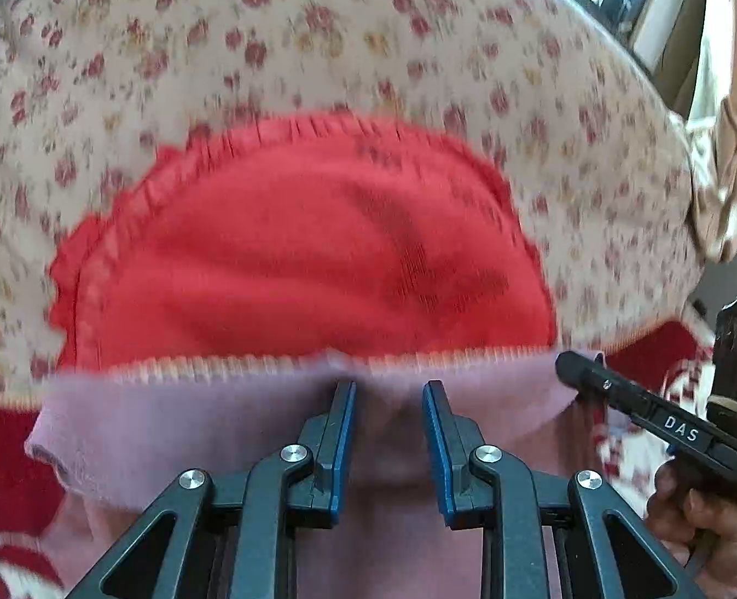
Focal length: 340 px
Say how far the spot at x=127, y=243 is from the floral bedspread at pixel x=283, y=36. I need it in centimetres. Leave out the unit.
20.5
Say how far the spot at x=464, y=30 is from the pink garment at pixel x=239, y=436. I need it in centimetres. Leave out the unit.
37.3
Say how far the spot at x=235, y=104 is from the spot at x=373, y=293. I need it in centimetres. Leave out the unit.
19.0
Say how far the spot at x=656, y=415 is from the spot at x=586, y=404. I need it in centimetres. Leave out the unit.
8.4
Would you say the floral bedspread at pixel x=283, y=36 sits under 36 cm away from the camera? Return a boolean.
true
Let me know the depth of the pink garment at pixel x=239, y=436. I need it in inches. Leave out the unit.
4.4
